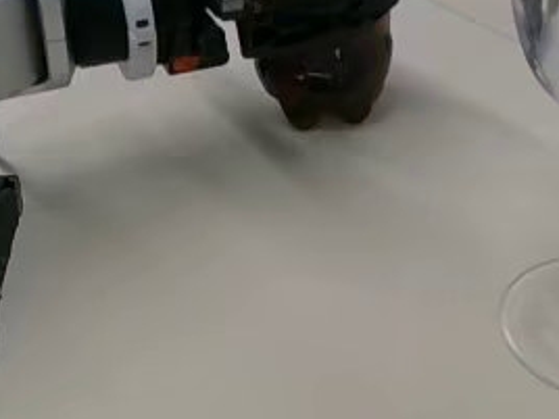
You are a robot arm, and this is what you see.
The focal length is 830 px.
**Question:** Determine whether the spot at pixel (395,272) is positioned farther from the camera than the little dark drink at (320,74).
**Answer:** No.

**Question:** For the log: distance between the little dark drink at (320,74) and the spot at pixel (499,319)?
**Answer:** 14.6 cm.

**Question:** Depth of the spot at pixel (111,182) from the viewer?
**Answer:** 40.6 cm.

**Question:** What distance separates the spot at pixel (499,319) from the camera?
**Answer:** 31.4 cm.

**Question:** Depth reading at the spot at pixel (361,174)?
**Answer:** 39.7 cm.

**Question:** Order the spot at pixel (220,101) and the spot at pixel (366,294) by distance to the camera: which is closest?
**Answer:** The spot at pixel (366,294).

**Question:** Quick one: depth of the spot at pixel (36,67)?
**Answer:** 33.8 cm.

